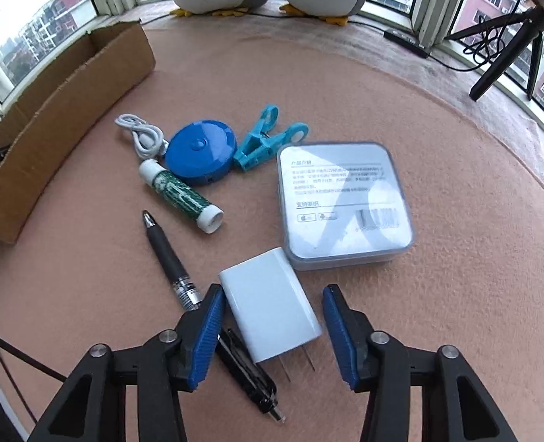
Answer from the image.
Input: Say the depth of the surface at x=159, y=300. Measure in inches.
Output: Estimated at 5 inches.
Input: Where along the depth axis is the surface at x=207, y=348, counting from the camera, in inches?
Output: The surface at x=207, y=348 sits about 3 inches away.
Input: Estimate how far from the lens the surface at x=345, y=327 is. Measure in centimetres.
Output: The depth is 8 centimetres.
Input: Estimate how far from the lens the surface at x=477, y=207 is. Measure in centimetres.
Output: Approximately 14 centimetres.
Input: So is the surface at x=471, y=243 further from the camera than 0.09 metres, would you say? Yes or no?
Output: Yes.
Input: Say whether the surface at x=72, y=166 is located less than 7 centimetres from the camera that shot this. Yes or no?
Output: No.
